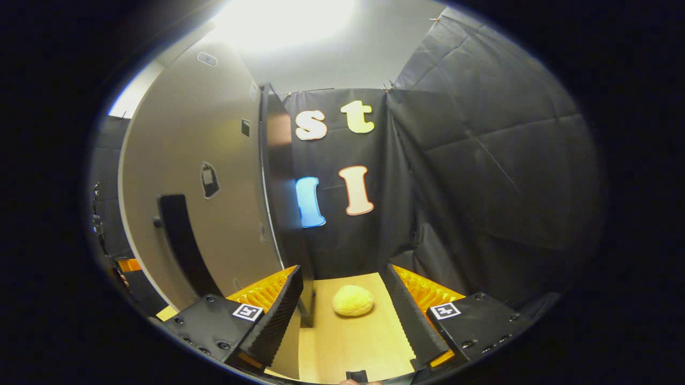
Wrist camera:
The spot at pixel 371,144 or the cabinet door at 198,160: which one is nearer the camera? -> cabinet door at 198,160
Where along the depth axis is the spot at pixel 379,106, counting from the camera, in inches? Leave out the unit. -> 42.0
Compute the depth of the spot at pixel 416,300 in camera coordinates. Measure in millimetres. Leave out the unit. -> 82
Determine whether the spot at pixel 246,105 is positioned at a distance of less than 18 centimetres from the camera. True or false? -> false
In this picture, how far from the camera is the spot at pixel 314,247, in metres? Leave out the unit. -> 0.944
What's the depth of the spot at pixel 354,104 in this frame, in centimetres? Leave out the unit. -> 105.2
